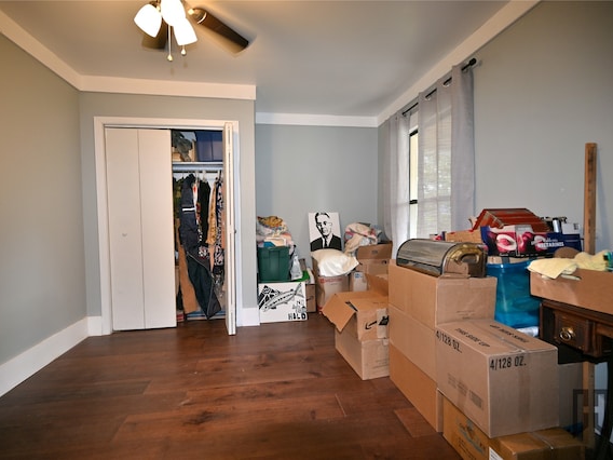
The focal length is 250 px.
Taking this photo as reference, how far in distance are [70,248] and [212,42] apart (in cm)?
207

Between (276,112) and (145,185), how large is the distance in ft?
5.95

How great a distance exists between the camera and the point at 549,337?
110cm

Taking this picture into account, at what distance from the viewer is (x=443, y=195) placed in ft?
7.52

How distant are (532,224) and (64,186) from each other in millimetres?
3309

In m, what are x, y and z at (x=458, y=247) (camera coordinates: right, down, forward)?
(0.76, 0.09, 1.34)

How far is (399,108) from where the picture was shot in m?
2.94

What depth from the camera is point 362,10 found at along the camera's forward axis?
1.62m

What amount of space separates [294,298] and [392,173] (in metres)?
1.83

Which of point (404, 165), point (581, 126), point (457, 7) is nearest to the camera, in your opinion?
point (581, 126)

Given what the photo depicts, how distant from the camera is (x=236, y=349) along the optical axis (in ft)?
6.83

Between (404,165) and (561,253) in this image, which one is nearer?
(561,253)

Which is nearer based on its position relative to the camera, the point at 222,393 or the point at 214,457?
the point at 214,457

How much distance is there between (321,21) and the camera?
170cm

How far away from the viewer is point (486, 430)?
1004 millimetres

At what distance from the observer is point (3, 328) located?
148 cm

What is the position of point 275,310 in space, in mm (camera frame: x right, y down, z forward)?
(-345, 857, 2686)

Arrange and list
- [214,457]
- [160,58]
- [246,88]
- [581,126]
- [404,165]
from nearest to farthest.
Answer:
[214,457] < [581,126] < [160,58] < [246,88] < [404,165]

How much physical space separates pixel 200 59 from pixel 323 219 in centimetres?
217

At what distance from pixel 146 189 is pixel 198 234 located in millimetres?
652

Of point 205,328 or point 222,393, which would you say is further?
point 205,328

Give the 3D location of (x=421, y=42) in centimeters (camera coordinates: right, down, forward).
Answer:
(86, -142, 198)

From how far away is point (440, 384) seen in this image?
1259mm
